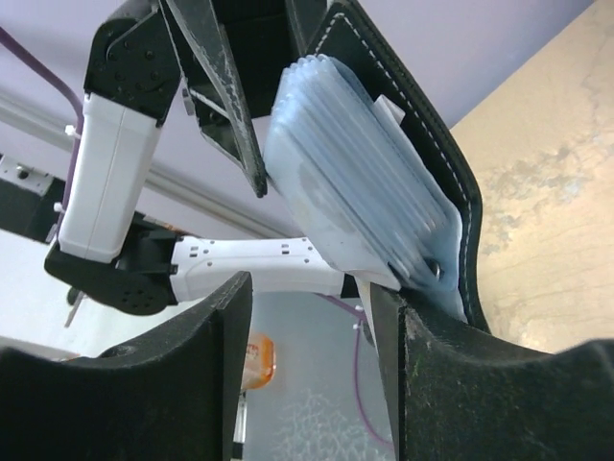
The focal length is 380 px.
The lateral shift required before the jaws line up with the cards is 1.2 cm to the right.
